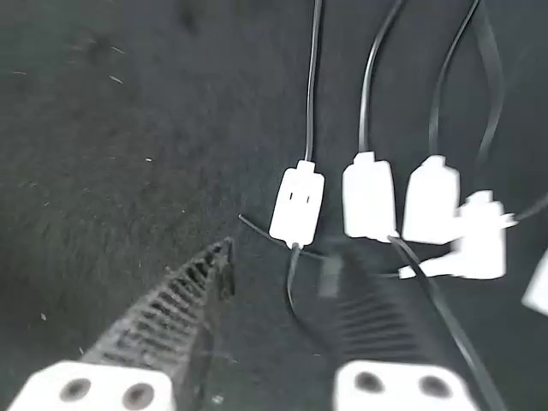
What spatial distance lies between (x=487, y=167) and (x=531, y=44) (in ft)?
0.291

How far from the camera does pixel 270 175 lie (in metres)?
0.278

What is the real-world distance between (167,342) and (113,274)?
8.70 inches

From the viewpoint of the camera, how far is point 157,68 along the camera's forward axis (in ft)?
0.913

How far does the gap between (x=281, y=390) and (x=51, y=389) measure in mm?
239

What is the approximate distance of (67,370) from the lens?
7.5 cm

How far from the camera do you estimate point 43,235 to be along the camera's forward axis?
28.6 centimetres

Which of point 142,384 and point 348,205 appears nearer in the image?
point 142,384

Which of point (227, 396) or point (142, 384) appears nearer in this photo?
point (142, 384)

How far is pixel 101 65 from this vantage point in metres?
0.280

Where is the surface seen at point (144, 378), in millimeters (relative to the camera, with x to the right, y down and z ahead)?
(-24, 34, 74)

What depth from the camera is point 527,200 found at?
271 mm

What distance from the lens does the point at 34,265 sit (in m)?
0.287

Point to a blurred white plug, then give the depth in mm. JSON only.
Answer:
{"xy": [479, 244], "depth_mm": 268}

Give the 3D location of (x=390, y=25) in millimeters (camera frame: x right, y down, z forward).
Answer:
(83, -120, 269)

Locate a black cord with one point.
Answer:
[312, 77]

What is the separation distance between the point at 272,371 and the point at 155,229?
133 millimetres

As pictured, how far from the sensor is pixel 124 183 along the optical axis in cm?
28.2
